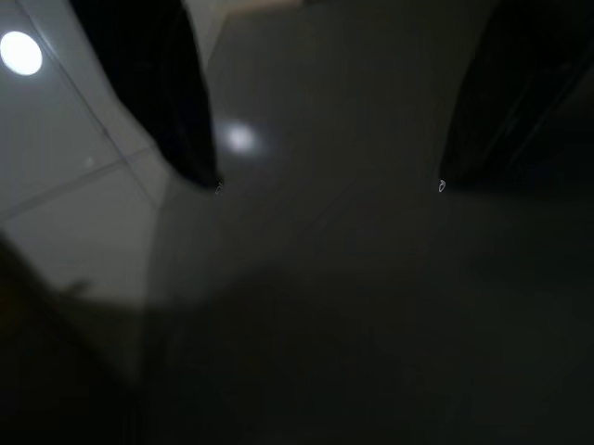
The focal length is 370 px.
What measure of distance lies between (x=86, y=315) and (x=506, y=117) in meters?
0.926

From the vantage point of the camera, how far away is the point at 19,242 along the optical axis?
0.765 metres

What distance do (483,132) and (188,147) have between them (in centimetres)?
6.8

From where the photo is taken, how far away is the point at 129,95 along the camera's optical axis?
73mm

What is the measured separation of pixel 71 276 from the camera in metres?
0.824

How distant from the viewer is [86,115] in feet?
1.990

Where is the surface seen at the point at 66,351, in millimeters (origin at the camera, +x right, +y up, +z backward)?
(-496, -263, -787)

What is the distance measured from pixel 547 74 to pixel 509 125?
1.3 cm

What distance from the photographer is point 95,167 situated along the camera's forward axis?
67.3 cm

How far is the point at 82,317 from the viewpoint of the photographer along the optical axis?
0.815 metres

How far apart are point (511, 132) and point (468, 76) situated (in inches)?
0.76

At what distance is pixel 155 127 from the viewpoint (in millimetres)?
80

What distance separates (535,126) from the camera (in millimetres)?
72

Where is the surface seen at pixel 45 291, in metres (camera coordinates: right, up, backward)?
(-0.566, -0.140, -0.826)

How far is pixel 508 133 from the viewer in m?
0.077

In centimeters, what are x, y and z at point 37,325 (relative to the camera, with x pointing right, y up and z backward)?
(-55.5, -20.6, -78.3)
